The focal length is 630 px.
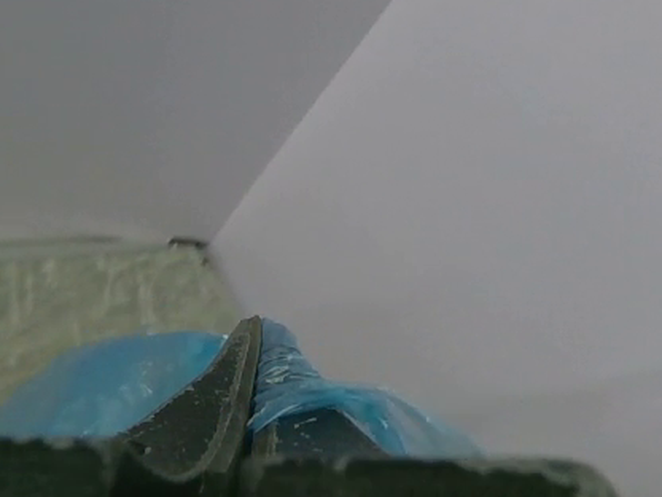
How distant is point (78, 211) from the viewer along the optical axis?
0.779 meters

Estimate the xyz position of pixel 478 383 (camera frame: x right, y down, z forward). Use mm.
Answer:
(166, 153, 716)

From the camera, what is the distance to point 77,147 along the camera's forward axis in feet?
2.259

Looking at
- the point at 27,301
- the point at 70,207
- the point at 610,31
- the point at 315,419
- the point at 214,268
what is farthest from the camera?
the point at 214,268

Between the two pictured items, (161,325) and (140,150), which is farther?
(161,325)

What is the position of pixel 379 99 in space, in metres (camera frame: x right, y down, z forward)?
(0.058, -0.182, 0.771)

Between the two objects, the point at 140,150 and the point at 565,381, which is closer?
the point at 565,381

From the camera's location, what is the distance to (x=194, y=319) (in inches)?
33.51

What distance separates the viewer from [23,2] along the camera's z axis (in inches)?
20.45

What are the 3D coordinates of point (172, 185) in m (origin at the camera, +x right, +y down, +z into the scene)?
(-0.214, -0.085, 0.831)

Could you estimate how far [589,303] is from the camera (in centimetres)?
63.6

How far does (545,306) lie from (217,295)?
46.2 centimetres

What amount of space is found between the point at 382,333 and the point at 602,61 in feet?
1.278

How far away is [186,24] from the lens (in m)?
0.630

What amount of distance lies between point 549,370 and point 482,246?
149 millimetres

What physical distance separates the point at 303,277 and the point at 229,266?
0.149 m

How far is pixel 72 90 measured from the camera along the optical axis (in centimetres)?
62.1

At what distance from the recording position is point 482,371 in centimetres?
71.1

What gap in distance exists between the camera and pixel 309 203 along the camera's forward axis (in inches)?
33.51

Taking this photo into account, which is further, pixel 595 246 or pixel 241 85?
pixel 241 85

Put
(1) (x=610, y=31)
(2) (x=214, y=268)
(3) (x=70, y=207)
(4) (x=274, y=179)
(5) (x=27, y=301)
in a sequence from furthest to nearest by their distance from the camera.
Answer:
(2) (x=214, y=268)
(4) (x=274, y=179)
(3) (x=70, y=207)
(5) (x=27, y=301)
(1) (x=610, y=31)

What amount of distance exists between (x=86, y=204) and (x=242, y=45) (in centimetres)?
28.5
